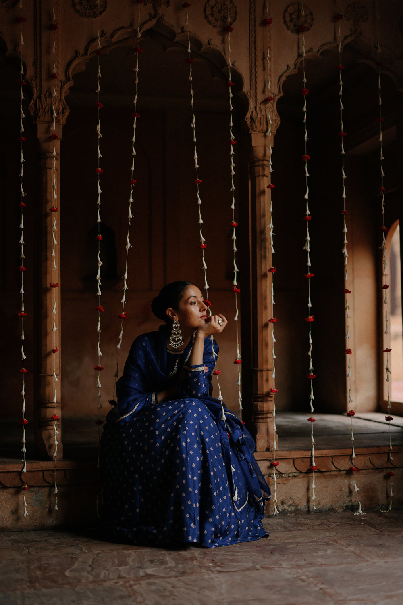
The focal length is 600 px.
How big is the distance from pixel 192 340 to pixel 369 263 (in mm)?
4009

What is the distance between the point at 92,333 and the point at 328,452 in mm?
3788

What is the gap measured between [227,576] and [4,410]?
469 centimetres

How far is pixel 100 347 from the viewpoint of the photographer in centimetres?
740

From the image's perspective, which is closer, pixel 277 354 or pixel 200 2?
pixel 200 2

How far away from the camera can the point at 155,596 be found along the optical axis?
118 inches

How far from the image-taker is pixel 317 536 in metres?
3.99

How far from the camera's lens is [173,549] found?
3.70 metres

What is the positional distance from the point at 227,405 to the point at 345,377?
1544 mm

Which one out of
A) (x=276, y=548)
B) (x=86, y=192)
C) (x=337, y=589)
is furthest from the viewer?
(x=86, y=192)

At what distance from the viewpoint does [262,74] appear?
4.83 metres

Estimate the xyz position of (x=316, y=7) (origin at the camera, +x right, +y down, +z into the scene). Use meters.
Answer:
(0.95, -2.41, 4.93)

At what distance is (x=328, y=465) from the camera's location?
4656 millimetres

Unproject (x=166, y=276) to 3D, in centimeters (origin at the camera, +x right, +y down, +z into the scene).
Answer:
(-45, -33, 773)

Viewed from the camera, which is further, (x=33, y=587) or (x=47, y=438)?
(x=47, y=438)

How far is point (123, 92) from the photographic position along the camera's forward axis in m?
7.54

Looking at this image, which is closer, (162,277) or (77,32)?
(77,32)

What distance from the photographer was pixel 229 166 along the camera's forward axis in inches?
314

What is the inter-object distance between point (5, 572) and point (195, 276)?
4920 mm

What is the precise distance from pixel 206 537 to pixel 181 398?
88 cm

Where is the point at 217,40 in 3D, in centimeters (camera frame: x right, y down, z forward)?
(12, -207, 477)

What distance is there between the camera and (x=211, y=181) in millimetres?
7898

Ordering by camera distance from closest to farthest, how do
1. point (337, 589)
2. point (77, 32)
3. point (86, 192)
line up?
1. point (337, 589)
2. point (77, 32)
3. point (86, 192)
